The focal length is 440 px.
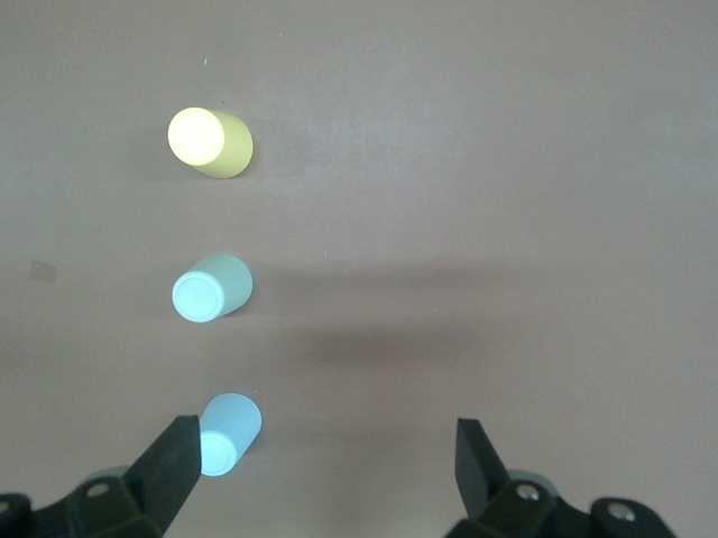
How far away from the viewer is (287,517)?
0.593 metres

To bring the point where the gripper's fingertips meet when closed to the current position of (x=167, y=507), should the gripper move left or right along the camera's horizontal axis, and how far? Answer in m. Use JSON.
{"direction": "left", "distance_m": 0.046}

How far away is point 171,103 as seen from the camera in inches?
19.91

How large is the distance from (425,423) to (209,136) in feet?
1.418

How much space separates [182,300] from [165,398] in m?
0.186

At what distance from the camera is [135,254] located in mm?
535

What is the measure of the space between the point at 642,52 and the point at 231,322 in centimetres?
58.4

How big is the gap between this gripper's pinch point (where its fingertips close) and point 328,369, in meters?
0.401

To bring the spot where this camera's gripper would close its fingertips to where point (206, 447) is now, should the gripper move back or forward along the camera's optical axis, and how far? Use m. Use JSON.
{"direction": "forward", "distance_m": 0.319}

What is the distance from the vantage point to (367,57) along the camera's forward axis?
0.496 metres

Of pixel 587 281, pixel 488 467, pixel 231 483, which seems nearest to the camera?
pixel 488 467

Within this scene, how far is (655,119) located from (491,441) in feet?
1.462

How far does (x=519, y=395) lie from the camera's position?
0.563m

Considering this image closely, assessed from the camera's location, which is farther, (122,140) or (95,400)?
(95,400)

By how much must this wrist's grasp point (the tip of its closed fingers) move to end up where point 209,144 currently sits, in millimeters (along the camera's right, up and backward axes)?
(-141, 186, -266)

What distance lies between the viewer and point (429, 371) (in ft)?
1.830

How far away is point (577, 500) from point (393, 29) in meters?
0.651

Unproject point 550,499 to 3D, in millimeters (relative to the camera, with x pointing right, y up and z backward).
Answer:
(45, -54, -102)

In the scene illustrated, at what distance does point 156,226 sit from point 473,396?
454mm

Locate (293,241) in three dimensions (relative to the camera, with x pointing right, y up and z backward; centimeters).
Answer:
(-8.4, 3.6, -53.2)

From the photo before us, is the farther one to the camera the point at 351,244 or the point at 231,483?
the point at 231,483

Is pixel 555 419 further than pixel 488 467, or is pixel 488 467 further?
pixel 555 419

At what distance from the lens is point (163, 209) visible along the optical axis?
526mm

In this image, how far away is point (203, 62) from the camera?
0.498 metres

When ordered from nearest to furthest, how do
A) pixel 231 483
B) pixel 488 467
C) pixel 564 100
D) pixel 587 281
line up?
pixel 488 467 → pixel 564 100 → pixel 587 281 → pixel 231 483

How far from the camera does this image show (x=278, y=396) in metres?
0.565

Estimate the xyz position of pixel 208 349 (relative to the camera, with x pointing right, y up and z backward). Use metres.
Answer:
(-0.197, -0.101, -0.555)
